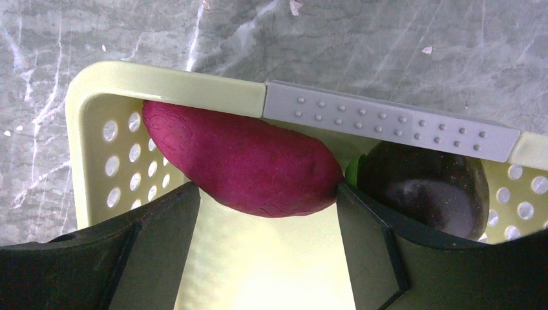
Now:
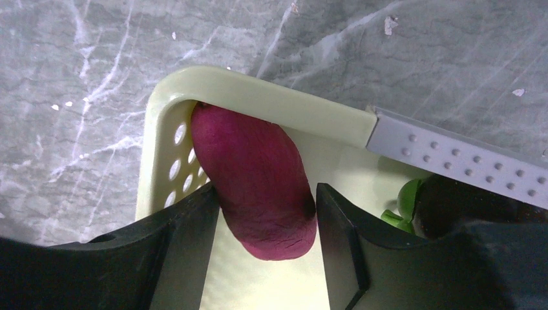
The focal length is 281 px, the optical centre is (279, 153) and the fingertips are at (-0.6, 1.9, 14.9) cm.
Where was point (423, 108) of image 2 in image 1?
[344, 79]
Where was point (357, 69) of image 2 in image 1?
[275, 52]
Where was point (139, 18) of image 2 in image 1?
[69, 36]
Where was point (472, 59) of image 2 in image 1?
[377, 26]
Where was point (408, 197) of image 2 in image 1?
[353, 165]
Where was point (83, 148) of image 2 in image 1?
[41, 169]
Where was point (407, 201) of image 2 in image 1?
[353, 167]
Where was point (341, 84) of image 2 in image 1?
[264, 69]
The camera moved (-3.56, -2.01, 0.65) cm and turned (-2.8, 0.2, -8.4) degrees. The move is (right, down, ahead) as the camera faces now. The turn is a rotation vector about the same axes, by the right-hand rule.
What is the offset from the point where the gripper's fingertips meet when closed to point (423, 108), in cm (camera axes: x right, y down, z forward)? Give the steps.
In image 1: (344, 79)
Lens distortion: small
With the camera's turn undone = (344, 79) rotated by (2.8, -0.2, 8.4) degrees = (355, 75)
Disparity in x = 355 - 423 = -68 px
Pixels from centre = 355 - 279 = 76 px
Depth = (focal length · move right - pixels from centre · move ahead) / disparity = (281 · (-3.56) - 76 · 0.65) / (-68) = (-1000.36 - 49.4) / (-68) = -1049.76 / (-68) = 15.4 cm
Right of the camera = (x - centre x) · depth / focal length = (423 - 279) · 15.4 / 281 = 7.9 cm
Down from the camera = (y - centre y) · depth / focal length = (108 - 153) · 15.4 / 281 = -2.5 cm
Offset = (right, down, depth) - fingertips = (7.9, -2.5, 15.4) - (-0.6, 1.9, 14.9) = (8.5, -4.4, 0.5) cm
Between the fingers? no
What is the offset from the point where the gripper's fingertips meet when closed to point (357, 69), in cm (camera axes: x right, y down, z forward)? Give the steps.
In image 1: (275, 52)
Lens distortion: small
With the camera's turn undone = (275, 52) rotated by (2.8, -0.2, 8.4) degrees = (290, 37)
Disparity in x = 290 - 357 = -67 px
Pixels from centre = 290 - 279 = 11 px
Depth = (focal length · move right - pixels from centre · move ahead) / disparity = (281 · (-3.56) - 11 · 0.65) / (-67) = (-1000.36 - 7.15) / (-67) = -1007.51 / (-67) = 15.0 cm
Right of the camera = (x - centre x) · depth / focal length = (357 - 279) · 15.0 / 281 = 4.2 cm
Down from the camera = (y - centre y) · depth / focal length = (69 - 153) · 15.0 / 281 = -4.5 cm
Offset = (right, down, depth) - fingertips = (4.2, -4.5, 15.0) - (-0.6, 1.9, 14.9) = (4.8, -6.4, 0.1) cm
Between the fingers? no
